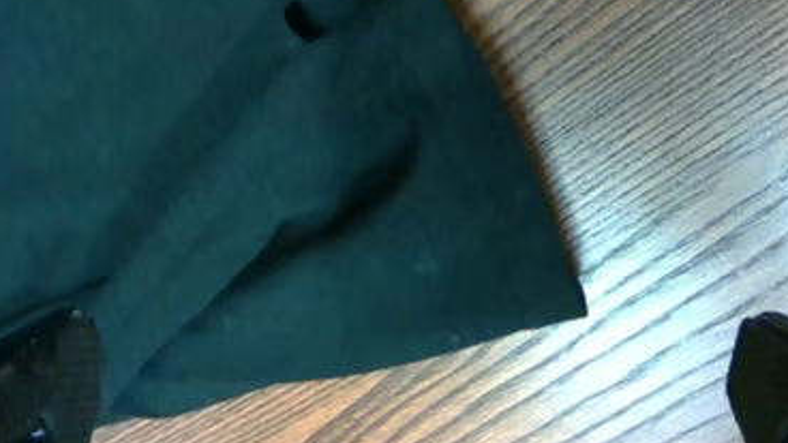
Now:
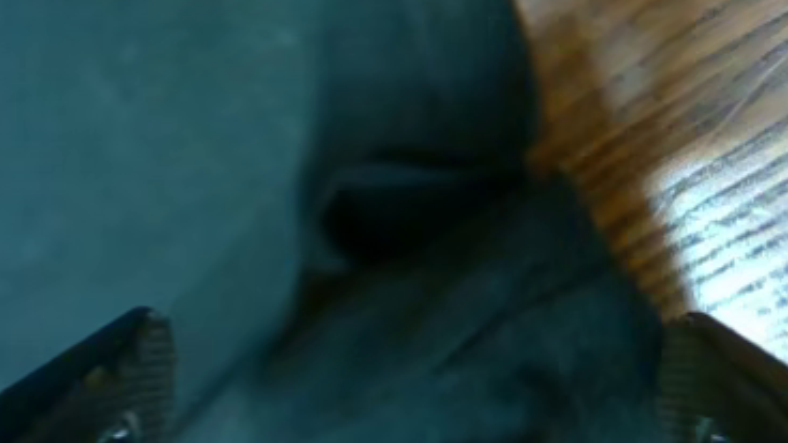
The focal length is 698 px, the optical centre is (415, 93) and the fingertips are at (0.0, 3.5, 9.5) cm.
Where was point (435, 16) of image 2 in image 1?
out of view
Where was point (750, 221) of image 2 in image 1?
[546, 24]
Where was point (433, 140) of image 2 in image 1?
out of view
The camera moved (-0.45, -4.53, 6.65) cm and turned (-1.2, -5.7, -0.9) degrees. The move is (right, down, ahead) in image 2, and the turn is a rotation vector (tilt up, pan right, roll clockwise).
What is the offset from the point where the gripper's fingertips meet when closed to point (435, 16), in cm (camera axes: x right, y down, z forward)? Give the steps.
Match in image 1: out of view, so can't triangulate
Depth by eye: about 11.7 cm
Right of the camera = (x - centre x) * depth / focal length = (435 - 415) * 11.7 / 698 = 0.3 cm
Down from the camera = (y - centre y) * depth / focal length = (16 - 93) * 11.7 / 698 = -1.3 cm
From the fingertips = (right, down, depth) - fingertips = (0.3, -1.3, 11.7) - (0.0, 3.5, 9.5) = (0.3, -4.8, 2.2) cm
Between the fingers? no
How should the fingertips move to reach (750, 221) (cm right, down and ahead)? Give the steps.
Match in image 1: (546, 24)
Lens distortion: small
Corrected for the turn = (546, 24) rotated by (1.2, 5.7, 0.9) degrees = (621, 10)
Shift in y = 10 - 221 = -211 px
Pixels from centre = 10 - 93 = -83 px
Depth = (focal length * move down - pixels from centre * move ahead) / shift = (698 * (-4.53) - (-83) * 6.65) / (-211) = (-3161.94 - (-551.95)) / (-211) = -2609.99 / (-211) = 12.4 cm
Right of the camera = (x - centre x) * depth / focal length = (750 - 415) * 12.4 / 698 = 6.0 cm
Down from the camera = (y - centre y) * depth / focal length = (221 - 93) * 12.4 / 698 = 2.3 cm
From the fingertips = (right, down, depth) - fingertips = (6.0, 2.3, 12.4) - (0.0, 3.5, 9.5) = (6.0, -1.2, 2.9) cm
Between the fingers? no
